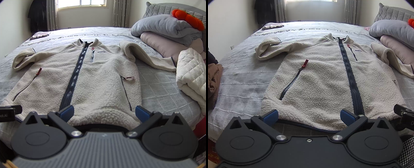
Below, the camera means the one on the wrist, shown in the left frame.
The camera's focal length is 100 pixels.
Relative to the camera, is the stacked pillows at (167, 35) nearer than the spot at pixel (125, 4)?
yes
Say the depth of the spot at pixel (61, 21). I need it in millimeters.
Maybe 2013 millimeters.
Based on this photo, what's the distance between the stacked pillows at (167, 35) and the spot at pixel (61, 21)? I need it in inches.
About 101.1 inches apart.
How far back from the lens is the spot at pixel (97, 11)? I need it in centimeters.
About 204.3 centimeters from the camera.
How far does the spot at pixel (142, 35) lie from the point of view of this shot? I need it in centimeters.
Depth: 84.3 centimeters.
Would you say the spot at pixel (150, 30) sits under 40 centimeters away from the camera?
no
